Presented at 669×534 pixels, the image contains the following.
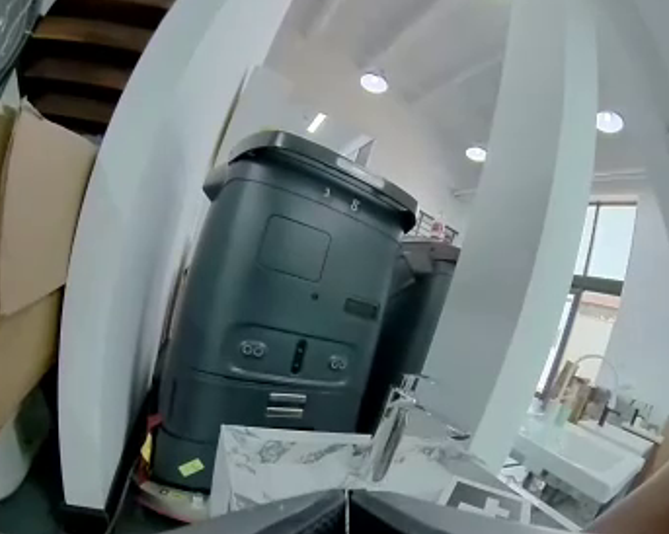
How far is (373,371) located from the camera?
1.104m

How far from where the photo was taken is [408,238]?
4.016 ft

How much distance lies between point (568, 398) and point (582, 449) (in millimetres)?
278

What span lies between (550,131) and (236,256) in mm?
810

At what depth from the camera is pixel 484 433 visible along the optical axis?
0.555 meters

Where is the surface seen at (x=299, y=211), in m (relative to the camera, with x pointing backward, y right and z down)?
(-0.691, -0.080, -0.128)

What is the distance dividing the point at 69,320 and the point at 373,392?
0.982 m

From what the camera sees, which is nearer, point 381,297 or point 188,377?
point 188,377

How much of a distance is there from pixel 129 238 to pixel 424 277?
0.930 m

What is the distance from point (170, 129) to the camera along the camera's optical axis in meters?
0.599

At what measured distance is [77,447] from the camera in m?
0.418

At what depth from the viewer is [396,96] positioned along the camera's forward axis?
5.124 meters

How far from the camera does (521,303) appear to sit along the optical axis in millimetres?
578

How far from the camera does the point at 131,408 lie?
74.6 cm

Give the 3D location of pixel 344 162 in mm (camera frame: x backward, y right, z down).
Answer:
(-670, 21, -234)

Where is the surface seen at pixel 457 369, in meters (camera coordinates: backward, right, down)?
(-0.665, 0.308, 0.244)

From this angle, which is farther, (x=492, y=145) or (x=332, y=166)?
(x=492, y=145)

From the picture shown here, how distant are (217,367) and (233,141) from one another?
4.636 ft

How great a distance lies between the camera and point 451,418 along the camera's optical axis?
0.618 m

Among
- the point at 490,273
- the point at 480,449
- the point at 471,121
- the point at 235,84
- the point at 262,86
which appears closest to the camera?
the point at 480,449

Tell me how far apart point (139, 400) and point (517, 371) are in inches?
47.04

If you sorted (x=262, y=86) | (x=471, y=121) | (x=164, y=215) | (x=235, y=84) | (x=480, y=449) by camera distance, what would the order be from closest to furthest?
(x=480, y=449) < (x=164, y=215) < (x=235, y=84) < (x=262, y=86) < (x=471, y=121)
